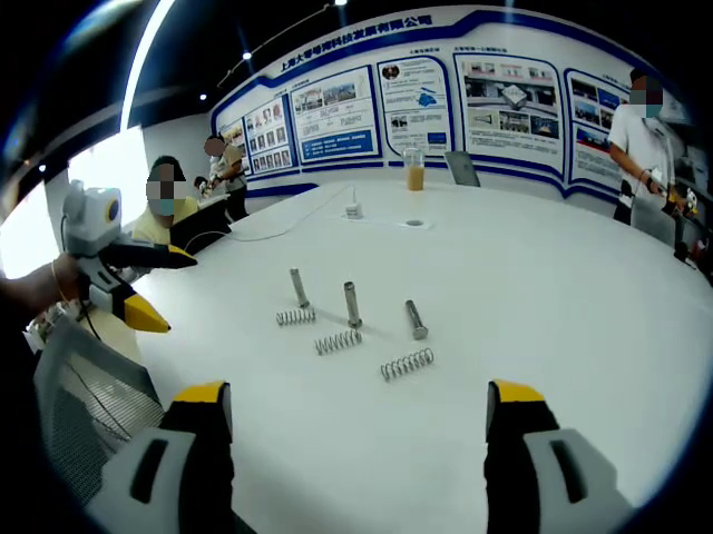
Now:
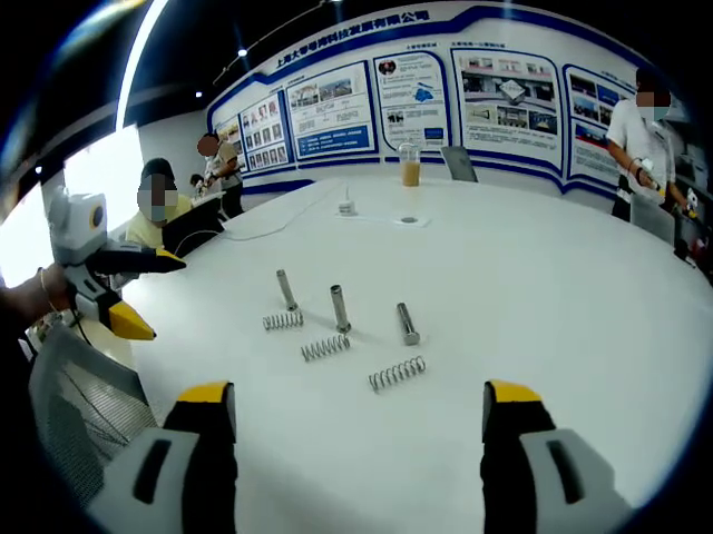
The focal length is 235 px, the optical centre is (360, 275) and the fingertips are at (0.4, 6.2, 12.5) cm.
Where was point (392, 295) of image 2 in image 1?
[400, 292]
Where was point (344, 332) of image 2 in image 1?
[356, 327]
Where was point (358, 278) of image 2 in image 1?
[366, 276]
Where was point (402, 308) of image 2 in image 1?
[410, 304]
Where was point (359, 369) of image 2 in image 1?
[368, 363]
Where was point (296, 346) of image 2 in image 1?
[310, 340]
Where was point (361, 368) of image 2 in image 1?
[371, 362]
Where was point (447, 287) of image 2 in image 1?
[452, 286]
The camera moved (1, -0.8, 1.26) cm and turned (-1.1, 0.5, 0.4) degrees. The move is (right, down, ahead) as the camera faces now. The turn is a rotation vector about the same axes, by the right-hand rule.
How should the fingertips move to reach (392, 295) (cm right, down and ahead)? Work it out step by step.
Match in image 1: (400, 292)
Lens distortion: small
With the camera's turn undone = (400, 292) rotated by (1.1, -0.5, -0.4) degrees = (398, 287)
Shift in y = 287 − 295 = -8 px, too small to triangulate
Estimated depth ≈ 31.0 cm
Right of the camera = (x − centre x) × depth ÷ focal length = (392 − 360) × 31.0 ÷ 235 = 4.2 cm
Down from the camera = (y − centre y) × depth ÷ focal length = (295 − 275) × 31.0 ÷ 235 = 2.6 cm
From the fingertips = (right, down, depth) − fingertips = (4.2, 2.6, 31.0) − (0.4, 6.2, 12.5) = (3.8, -3.6, 18.5) cm
Is that point where the fingertips would close? no
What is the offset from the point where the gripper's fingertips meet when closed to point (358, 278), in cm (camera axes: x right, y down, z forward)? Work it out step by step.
Match in image 1: (366, 276)
Lens distortion: small
With the camera's turn undone = (366, 276) rotated by (1.1, -0.5, -0.4) degrees = (364, 271)
Shift in y = 271 − 278 = -7 px, too small to triangulate
Estimated depth ≈ 35.3 cm
Right of the camera = (x − centre x) × depth ÷ focal length = (358 − 360) × 35.3 ÷ 235 = -0.3 cm
Down from the camera = (y − centre y) × depth ÷ focal length = (278 − 275) × 35.3 ÷ 235 = 0.5 cm
From the fingertips = (right, down, depth) − fingertips = (-0.3, 0.5, 35.3) − (0.4, 6.2, 12.5) = (-0.7, -5.7, 22.8) cm
Is that point where the fingertips would close? no
